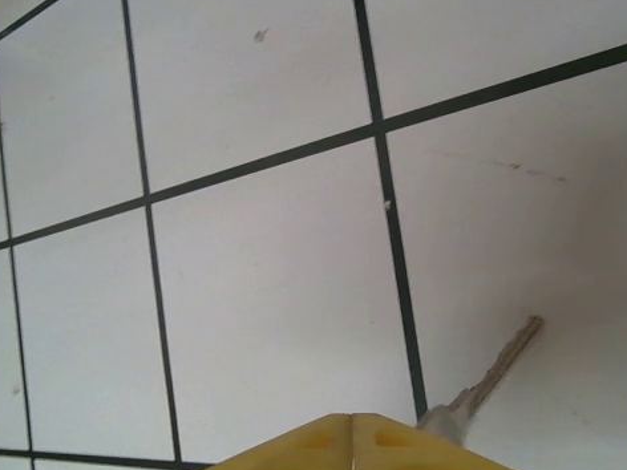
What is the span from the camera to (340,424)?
83mm

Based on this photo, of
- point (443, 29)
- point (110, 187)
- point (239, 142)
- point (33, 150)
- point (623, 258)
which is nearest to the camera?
point (623, 258)

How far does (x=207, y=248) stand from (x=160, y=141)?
4.7 centimetres

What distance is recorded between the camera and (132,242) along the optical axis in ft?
0.69

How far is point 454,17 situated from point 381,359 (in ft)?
0.31

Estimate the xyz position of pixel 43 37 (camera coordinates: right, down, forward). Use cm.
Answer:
(-12.1, -8.9, 24.3)

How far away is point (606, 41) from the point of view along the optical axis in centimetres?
11.7

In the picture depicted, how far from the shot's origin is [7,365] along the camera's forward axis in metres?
0.26

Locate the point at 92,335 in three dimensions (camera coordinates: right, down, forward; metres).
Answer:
(-0.092, 0.042, 0.222)

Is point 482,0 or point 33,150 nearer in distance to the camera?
point 482,0

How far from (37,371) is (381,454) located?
0.22 metres

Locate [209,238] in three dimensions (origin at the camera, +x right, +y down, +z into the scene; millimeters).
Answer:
(-36, 1, 186)

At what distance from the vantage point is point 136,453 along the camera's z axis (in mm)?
207

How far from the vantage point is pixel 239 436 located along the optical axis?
0.18 metres

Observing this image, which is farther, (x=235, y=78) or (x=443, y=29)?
(x=235, y=78)

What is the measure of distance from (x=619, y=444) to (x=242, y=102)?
146 millimetres

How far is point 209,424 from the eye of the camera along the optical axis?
185 mm

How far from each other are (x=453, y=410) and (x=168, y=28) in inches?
6.50

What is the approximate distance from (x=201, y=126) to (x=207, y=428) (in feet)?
0.35

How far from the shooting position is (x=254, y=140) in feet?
0.57

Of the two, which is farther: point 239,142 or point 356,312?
point 239,142

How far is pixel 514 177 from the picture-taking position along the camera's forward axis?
12.9 cm

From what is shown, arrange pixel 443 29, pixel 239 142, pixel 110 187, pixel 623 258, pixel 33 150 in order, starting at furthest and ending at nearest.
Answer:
pixel 33 150 > pixel 110 187 > pixel 239 142 > pixel 443 29 > pixel 623 258
